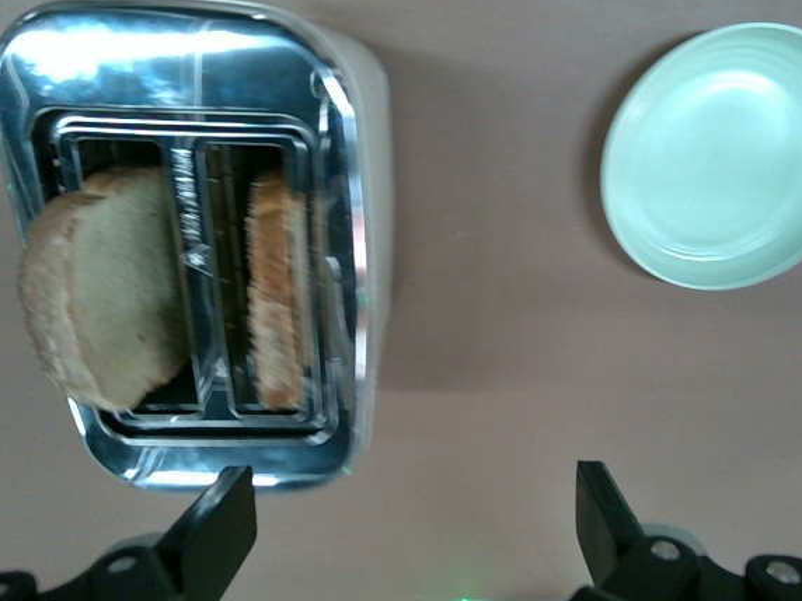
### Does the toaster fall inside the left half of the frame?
yes

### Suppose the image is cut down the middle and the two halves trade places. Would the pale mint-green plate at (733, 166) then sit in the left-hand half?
yes

